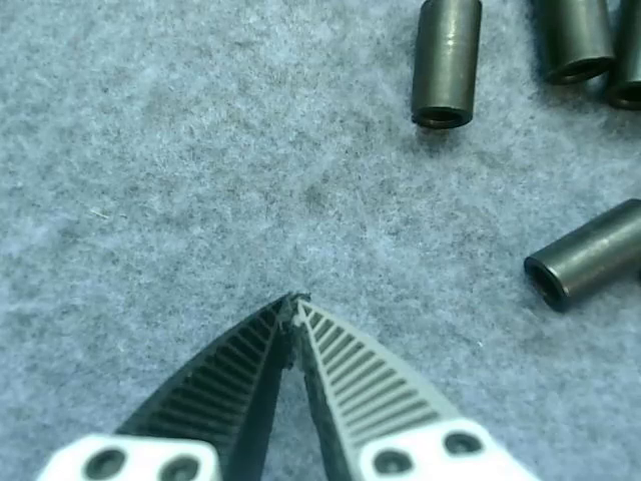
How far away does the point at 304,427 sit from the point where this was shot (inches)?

approx. 5.2 inches

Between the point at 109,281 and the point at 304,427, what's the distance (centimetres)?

approx. 7.4 centimetres

